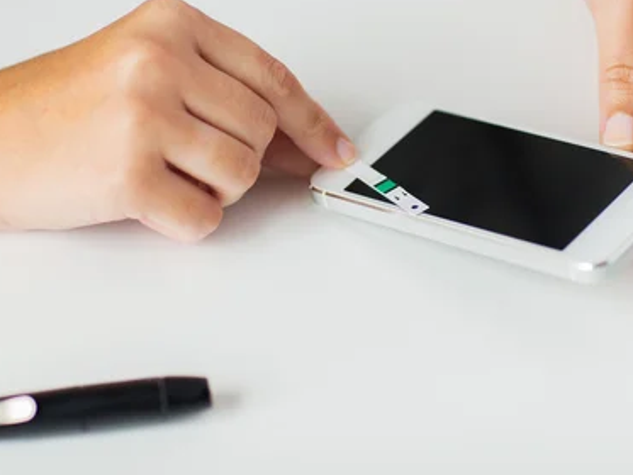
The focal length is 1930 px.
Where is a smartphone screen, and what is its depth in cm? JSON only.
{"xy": [506, 177], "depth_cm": 62.6}
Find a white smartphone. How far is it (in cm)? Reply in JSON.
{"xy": [508, 190], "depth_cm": 62.0}
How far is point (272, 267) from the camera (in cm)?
62.6
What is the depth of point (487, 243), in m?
0.61
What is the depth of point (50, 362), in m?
0.60
